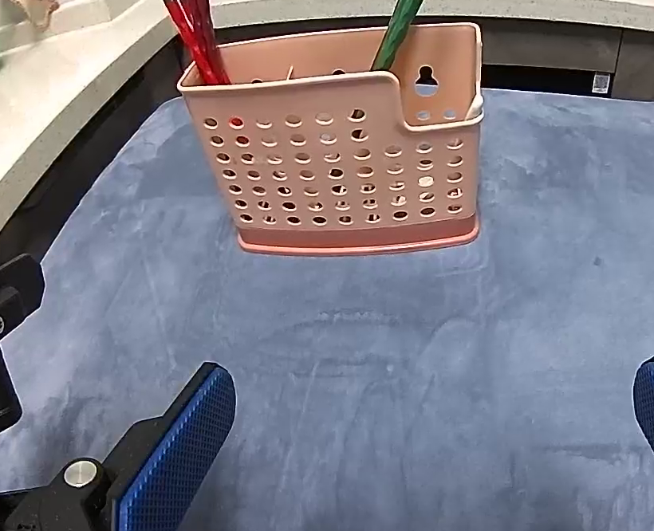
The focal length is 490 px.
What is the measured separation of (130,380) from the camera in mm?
332

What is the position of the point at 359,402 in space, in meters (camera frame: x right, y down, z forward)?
(0.017, 0.083, 0.292)

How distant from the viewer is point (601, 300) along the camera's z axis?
0.296 meters

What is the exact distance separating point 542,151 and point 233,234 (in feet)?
0.914

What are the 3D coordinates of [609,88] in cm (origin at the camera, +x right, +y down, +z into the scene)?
(41.2, -26.4, 61.4)

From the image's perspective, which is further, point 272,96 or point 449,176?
point 449,176

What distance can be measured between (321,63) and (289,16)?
1.320 ft

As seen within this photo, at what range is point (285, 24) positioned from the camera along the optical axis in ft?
2.200

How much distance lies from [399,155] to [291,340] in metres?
0.140

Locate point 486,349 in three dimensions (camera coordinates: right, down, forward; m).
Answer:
(0.098, 0.054, 0.296)

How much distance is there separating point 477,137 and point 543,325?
0.129 m

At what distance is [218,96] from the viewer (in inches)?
10.99

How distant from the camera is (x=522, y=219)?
357 millimetres

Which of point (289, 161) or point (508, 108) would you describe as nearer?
point (289, 161)

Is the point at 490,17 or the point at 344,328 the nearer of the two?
the point at 344,328

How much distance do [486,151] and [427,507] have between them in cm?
30.3

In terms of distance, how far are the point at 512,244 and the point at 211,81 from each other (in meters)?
0.243

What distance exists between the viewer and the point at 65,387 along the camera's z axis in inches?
13.30

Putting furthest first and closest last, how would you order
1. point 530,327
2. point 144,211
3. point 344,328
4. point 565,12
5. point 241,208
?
point 565,12
point 144,211
point 241,208
point 344,328
point 530,327

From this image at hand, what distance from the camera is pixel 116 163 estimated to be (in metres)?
0.508

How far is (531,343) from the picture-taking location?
0.290 meters

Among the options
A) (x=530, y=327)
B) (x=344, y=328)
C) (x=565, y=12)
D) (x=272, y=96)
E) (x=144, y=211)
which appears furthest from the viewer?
(x=565, y=12)

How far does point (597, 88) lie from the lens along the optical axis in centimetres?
62.0
